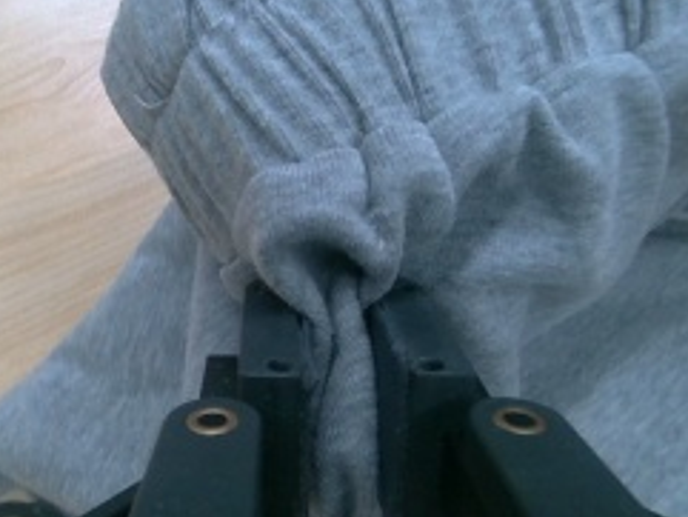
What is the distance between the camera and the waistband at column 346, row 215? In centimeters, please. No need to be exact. ~9 cm
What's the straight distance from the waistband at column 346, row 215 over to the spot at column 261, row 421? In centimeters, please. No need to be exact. ~3 cm
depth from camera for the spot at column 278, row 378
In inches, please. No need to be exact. ~3 in
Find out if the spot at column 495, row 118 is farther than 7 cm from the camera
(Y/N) Y
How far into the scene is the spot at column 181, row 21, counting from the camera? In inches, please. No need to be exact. ~4 in
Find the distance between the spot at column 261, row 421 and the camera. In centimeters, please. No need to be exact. ~8 cm
